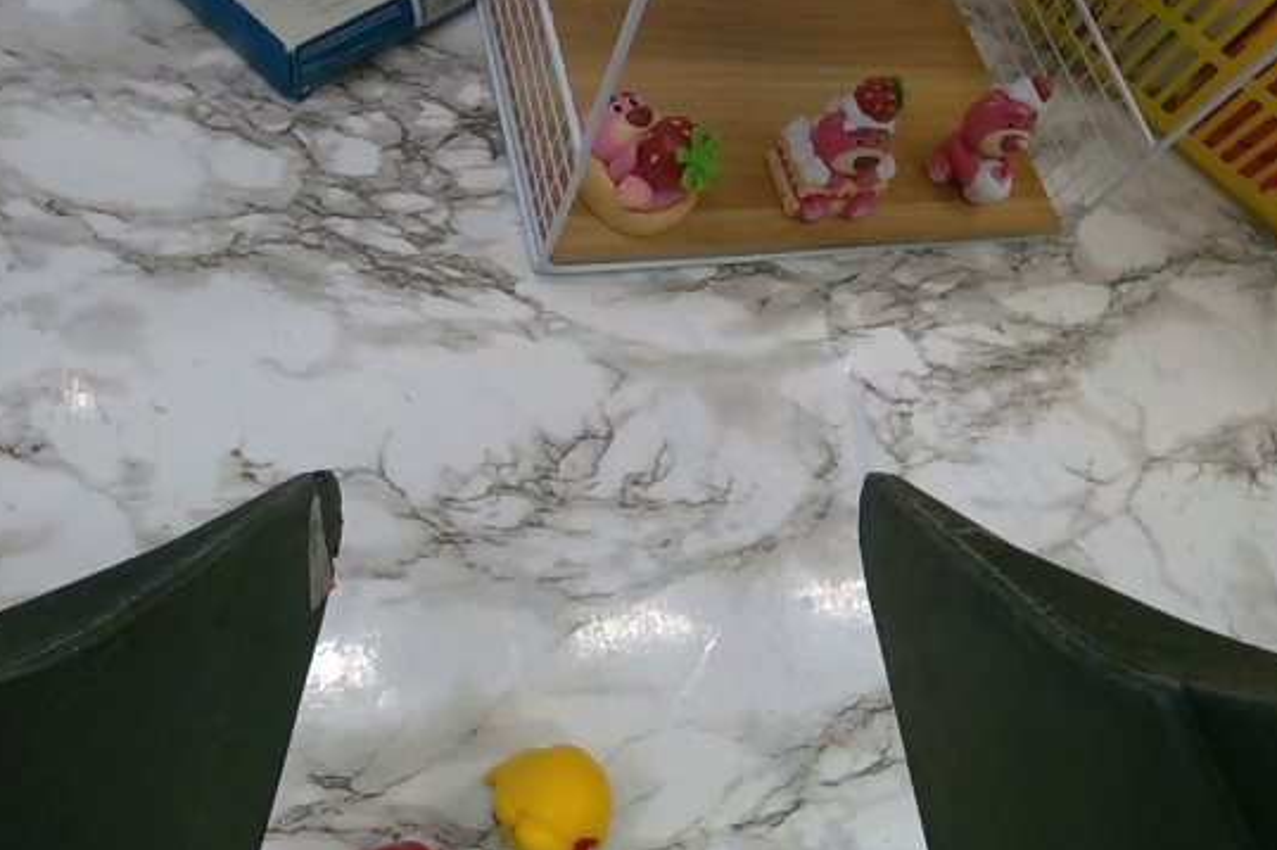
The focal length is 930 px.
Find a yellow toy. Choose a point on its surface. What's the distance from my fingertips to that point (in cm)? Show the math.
Where the fingertips would meet: at (595, 497), depth ≈ 14.9 cm
Yellow toy: at (551, 796), depth ≈ 27.9 cm
Forward = object depth - fingertip depth = 27.9 - 14.9 = 13.0 cm
Right of the fingertips ≈ -1.9 cm
Down from the fingertips ≈ 10.7 cm
Straight-line distance = sqrt(forward^2 + right^2 + down^2) = sqrt(13.0^2 + (-1.9)^2 + 10.7^2) = 16.9 cm
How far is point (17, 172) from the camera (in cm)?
36.7
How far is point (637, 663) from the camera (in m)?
0.355
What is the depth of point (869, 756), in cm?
36.6
